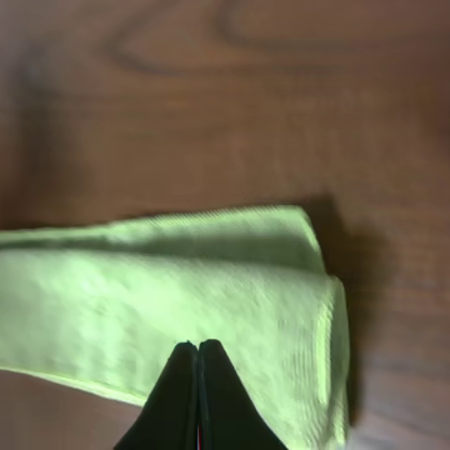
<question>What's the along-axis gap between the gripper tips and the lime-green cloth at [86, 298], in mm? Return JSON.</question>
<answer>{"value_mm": 154}</answer>
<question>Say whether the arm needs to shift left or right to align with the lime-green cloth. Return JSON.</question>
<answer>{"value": "left"}</answer>
